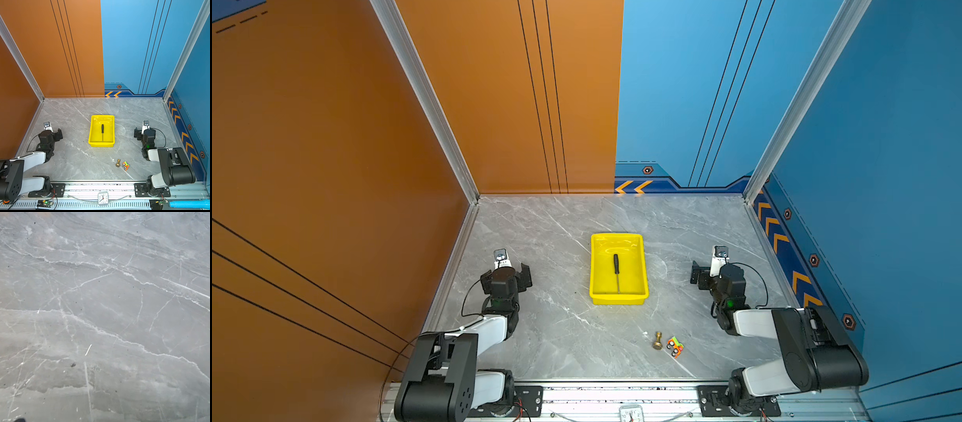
| the point at x=182, y=418 depth estimate | 6.5 in |
| farther object (the point at x=50, y=238 | the point at x=96, y=348) | the point at x=50, y=238 |
| the point at x=49, y=410 camera distance | 6.9 in |
